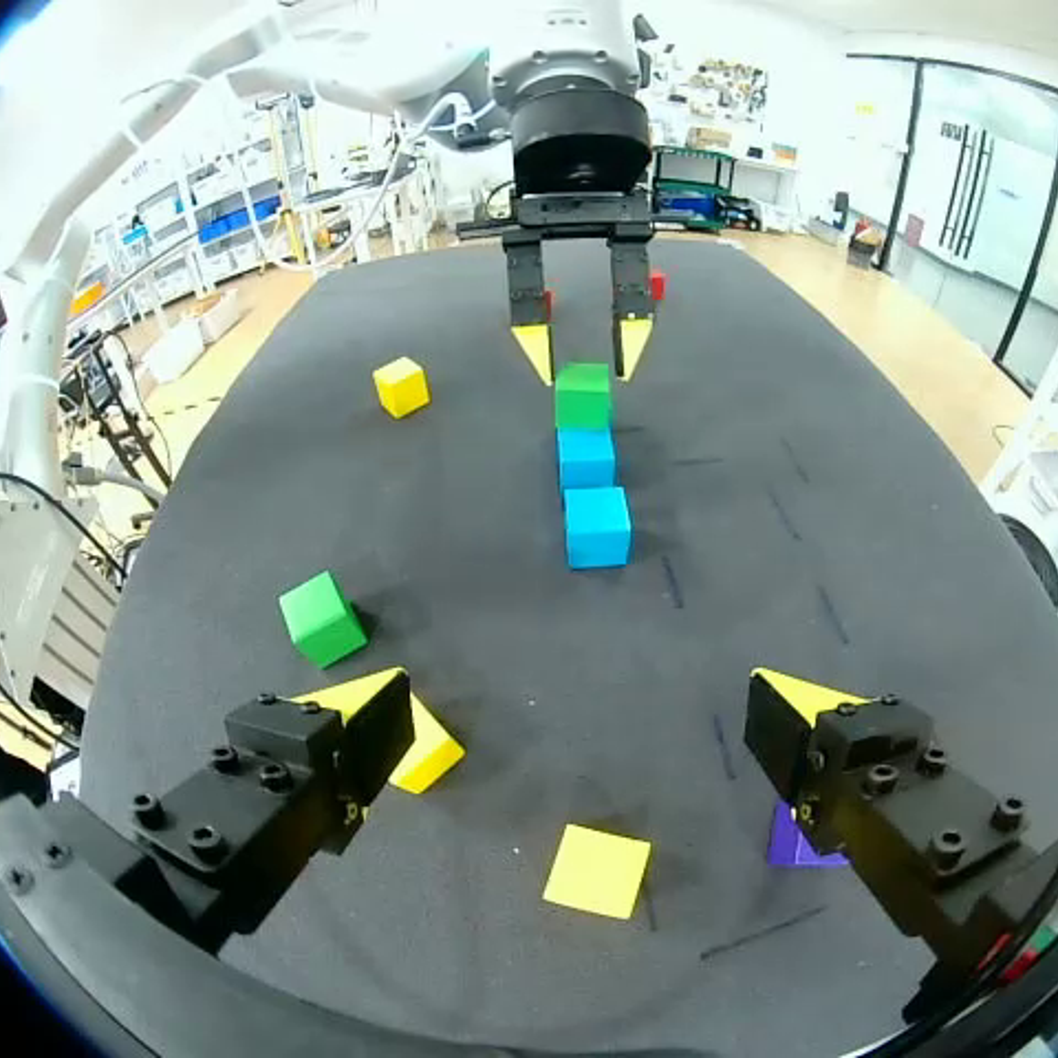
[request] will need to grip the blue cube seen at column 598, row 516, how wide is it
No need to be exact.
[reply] 3 centimetres
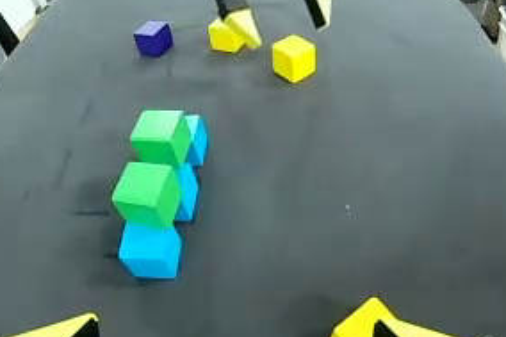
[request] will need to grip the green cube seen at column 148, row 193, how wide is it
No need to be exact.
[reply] 4 centimetres
